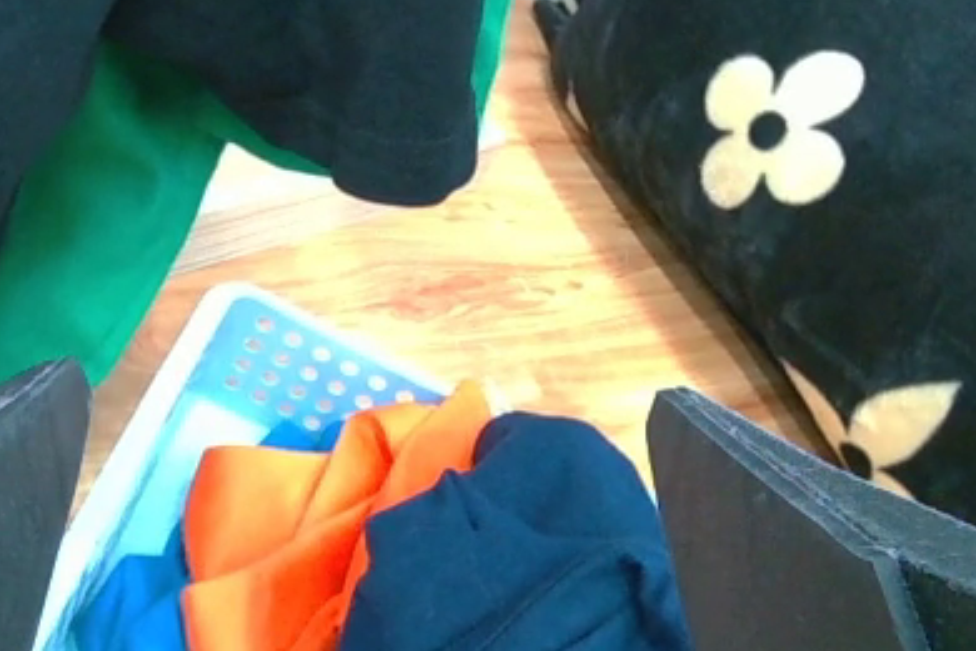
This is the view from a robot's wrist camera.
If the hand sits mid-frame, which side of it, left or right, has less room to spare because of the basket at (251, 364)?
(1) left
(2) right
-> (1)
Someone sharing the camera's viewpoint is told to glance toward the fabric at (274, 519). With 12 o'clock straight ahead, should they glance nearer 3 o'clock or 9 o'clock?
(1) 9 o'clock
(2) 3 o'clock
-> (1)
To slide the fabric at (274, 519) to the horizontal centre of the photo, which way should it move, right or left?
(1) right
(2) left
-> (1)
